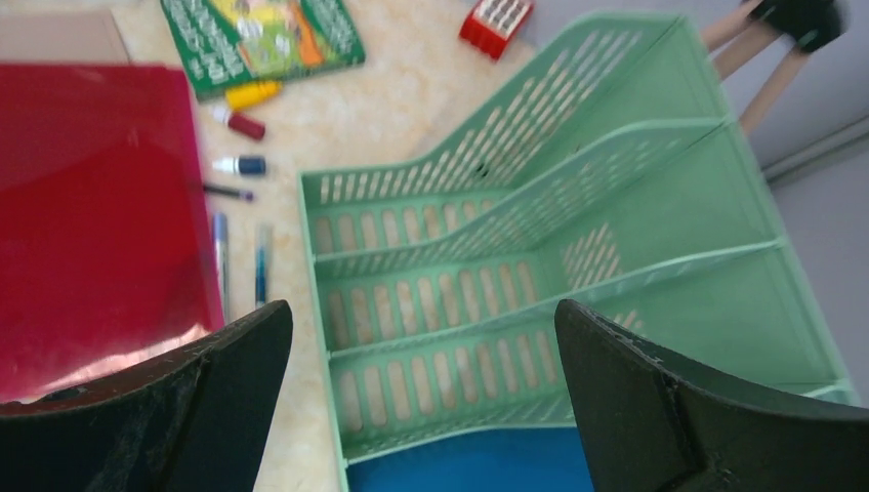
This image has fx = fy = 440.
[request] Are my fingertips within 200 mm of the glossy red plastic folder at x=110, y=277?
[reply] No.
